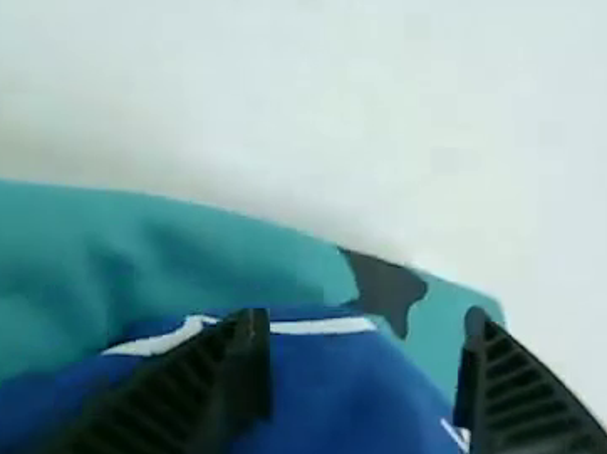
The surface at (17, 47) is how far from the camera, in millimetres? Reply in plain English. The z-distance from the camera to the surface at (17, 47) is 185 millimetres.
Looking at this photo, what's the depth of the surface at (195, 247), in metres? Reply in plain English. Seen from the camera, the surface at (195, 247) lies at a depth of 0.146 metres.
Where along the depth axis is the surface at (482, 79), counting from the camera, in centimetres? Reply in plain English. The camera is separated from the surface at (482, 79) by 23.2 centimetres.
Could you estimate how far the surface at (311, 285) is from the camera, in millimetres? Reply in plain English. From the viewpoint of this photo, the surface at (311, 285) is 153 millimetres away.
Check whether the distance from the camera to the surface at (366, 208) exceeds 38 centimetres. nope
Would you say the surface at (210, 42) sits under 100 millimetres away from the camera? nope
